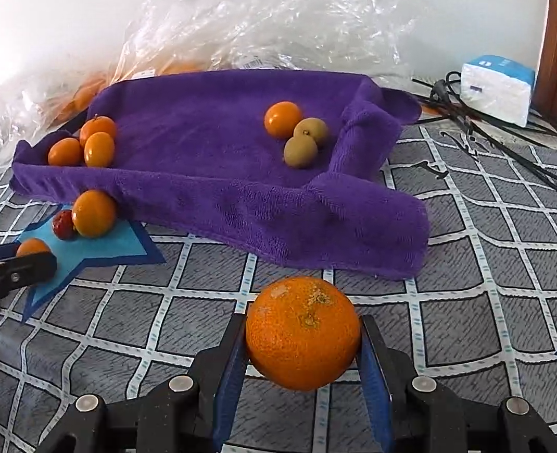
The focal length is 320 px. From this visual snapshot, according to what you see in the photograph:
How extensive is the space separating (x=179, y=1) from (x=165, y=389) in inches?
19.13

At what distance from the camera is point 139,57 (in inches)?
16.27

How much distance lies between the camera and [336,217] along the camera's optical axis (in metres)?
0.156

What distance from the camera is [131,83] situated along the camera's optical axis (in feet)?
1.230

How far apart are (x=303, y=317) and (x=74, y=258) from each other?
182 mm

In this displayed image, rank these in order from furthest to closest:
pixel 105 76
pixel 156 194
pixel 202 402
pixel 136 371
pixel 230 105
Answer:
pixel 105 76 > pixel 230 105 > pixel 156 194 > pixel 136 371 > pixel 202 402

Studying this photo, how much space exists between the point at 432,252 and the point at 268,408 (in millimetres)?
119

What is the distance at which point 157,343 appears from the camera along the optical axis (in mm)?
146

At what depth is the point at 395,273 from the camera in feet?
0.506

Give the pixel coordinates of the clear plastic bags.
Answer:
(255,22)

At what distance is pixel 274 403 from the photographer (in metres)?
0.121

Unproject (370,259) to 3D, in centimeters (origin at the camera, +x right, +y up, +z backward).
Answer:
(4.7, -1.7, -15.8)

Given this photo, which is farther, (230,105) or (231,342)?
(230,105)

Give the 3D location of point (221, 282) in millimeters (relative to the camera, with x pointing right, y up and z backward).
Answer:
(-31, -30, -171)

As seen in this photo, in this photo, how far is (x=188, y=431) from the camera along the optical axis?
62 millimetres

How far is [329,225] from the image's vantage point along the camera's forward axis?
15.8 centimetres

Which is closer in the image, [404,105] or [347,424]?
[347,424]

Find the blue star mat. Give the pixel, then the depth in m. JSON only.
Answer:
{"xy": [104, 246], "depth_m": 0.202}

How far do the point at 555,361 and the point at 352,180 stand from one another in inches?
5.61
